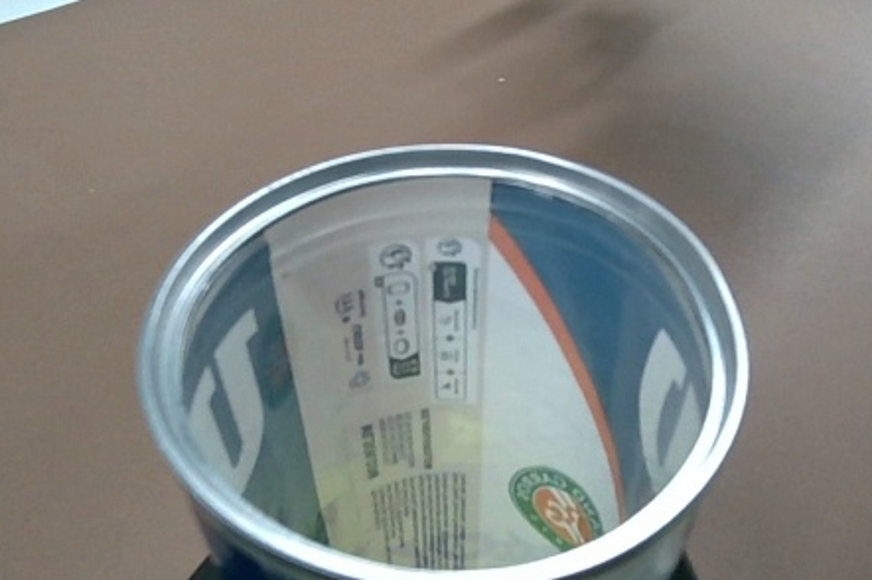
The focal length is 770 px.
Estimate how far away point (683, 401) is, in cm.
11.9
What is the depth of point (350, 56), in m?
0.53
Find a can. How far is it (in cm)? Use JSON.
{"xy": [442, 375], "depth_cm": 15.1}
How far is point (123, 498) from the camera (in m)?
0.29
